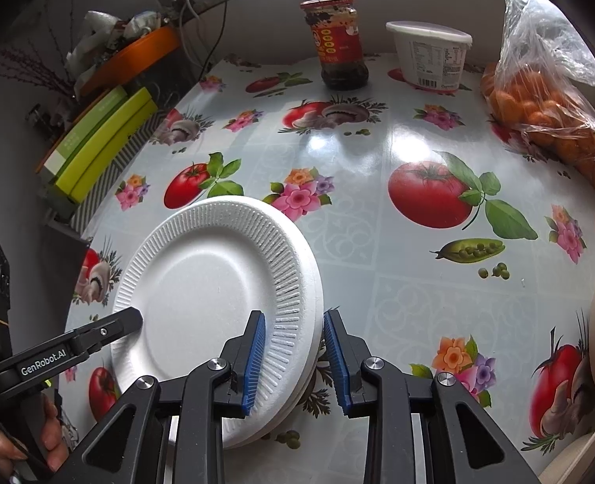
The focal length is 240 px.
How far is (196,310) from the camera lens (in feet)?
0.47

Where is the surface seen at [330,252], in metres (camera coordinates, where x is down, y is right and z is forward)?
(0.007, 0.022, 0.157)

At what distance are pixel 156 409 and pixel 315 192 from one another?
0.17 m

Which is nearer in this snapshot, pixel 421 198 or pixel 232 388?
pixel 232 388

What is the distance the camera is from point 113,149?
341mm

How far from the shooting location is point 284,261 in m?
0.13

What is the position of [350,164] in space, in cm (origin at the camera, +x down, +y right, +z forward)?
(-6.6, 4.5, 19.4)

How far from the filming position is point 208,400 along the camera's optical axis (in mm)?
57

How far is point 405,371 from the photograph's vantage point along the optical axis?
0.11 metres

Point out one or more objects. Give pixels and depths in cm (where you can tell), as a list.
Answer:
- white tub (430, 55)
- table (371, 184): 17.7 cm
- red-labelled sauce jar (338, 47)

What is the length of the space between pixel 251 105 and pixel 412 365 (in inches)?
14.40

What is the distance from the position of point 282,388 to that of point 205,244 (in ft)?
0.38

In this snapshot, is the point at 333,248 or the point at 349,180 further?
the point at 349,180

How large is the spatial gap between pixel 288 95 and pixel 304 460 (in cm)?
39.5

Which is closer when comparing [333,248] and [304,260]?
[304,260]

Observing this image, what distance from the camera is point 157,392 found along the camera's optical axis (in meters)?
0.06

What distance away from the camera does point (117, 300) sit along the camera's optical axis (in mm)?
158

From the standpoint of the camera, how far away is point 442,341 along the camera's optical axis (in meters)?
0.11
